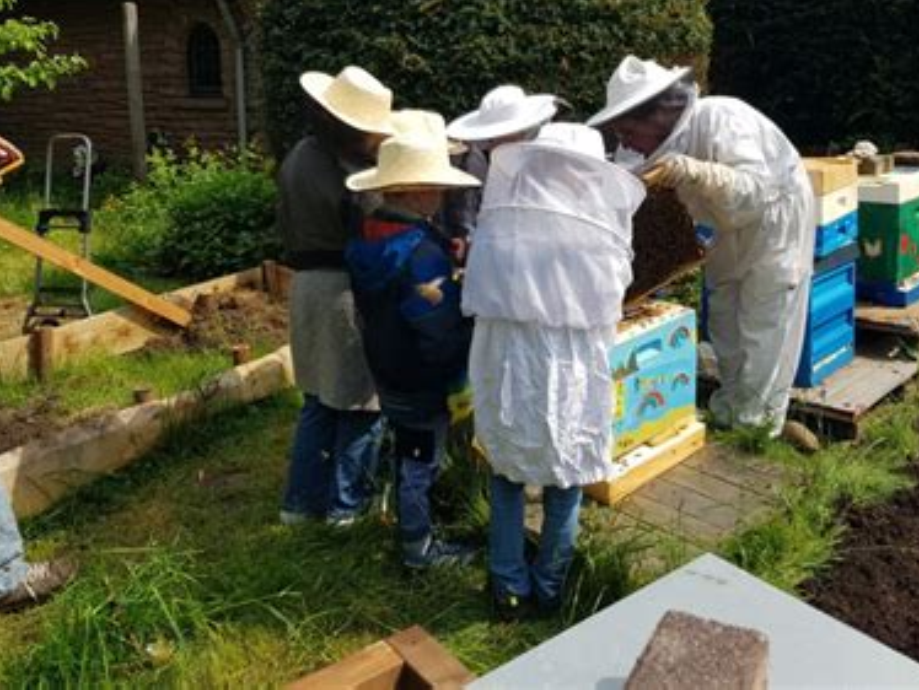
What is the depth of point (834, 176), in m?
4.77
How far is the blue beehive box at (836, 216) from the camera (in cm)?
482.6
